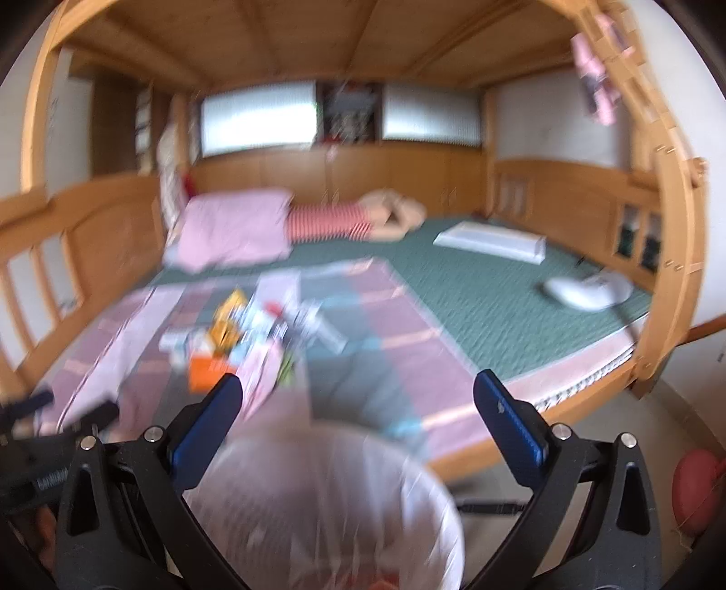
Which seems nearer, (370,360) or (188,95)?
(370,360)

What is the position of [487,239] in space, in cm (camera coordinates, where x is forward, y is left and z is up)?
(124.8, -62.2, 27.0)

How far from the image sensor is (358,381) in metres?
0.461

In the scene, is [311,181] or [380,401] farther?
[311,181]

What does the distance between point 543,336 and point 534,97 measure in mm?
1482

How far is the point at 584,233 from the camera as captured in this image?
3.192 ft

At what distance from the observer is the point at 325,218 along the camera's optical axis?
1.314 meters

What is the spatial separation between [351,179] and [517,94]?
123.7 cm

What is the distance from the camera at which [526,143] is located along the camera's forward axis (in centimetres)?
128.7

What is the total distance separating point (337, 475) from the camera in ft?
0.936

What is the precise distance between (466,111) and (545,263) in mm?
1266

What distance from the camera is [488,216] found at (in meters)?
1.727

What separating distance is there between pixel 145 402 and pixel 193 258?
0.782 meters

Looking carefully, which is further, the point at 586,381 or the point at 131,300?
the point at 131,300

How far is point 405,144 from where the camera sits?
1.557 metres

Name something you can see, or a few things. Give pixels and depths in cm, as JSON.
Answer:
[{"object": "bin", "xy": [327, 504], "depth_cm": 29.8}]

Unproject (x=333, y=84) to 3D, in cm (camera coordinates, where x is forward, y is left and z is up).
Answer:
(148.9, 17.6, 142.0)

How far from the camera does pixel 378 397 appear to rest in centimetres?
42.6
